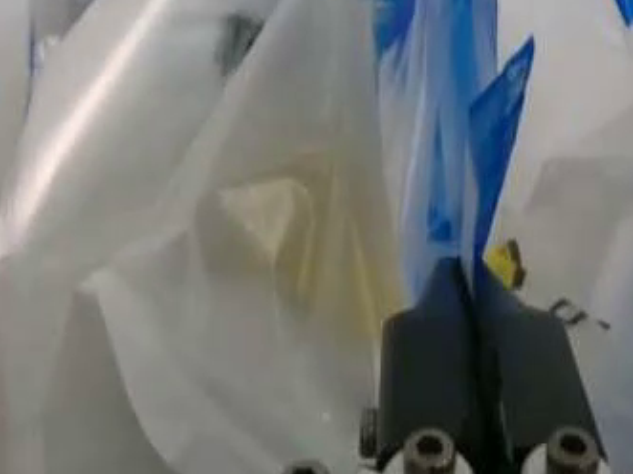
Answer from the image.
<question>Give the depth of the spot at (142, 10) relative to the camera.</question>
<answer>roughly 31.9 cm</answer>
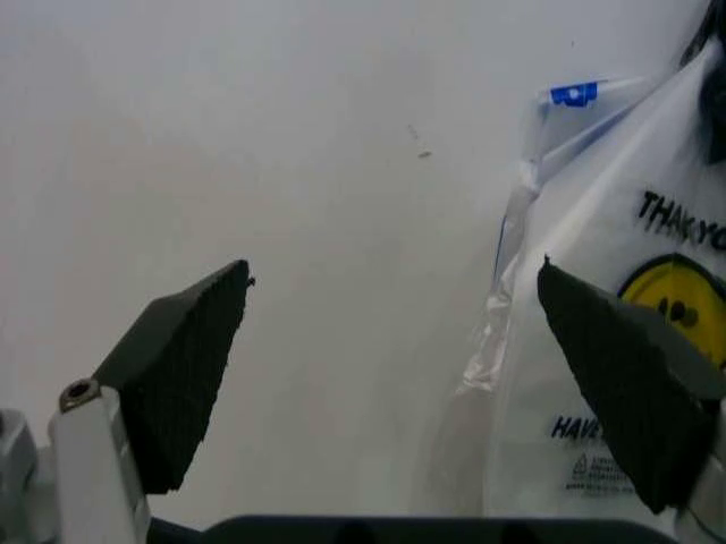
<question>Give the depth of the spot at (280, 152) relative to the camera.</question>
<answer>roughly 35.7 cm</answer>
